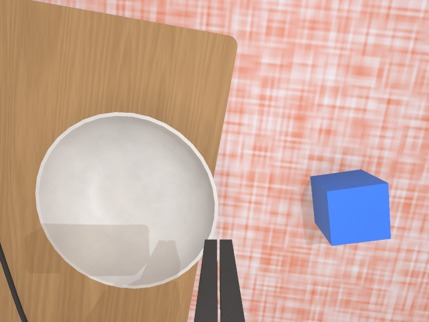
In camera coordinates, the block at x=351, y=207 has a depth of 0.23 m.
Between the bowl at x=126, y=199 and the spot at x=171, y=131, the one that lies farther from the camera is the bowl at x=126, y=199.
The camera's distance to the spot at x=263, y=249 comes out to 0.30 m.
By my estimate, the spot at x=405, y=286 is 0.30 m from the camera.
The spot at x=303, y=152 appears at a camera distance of 0.27 m.
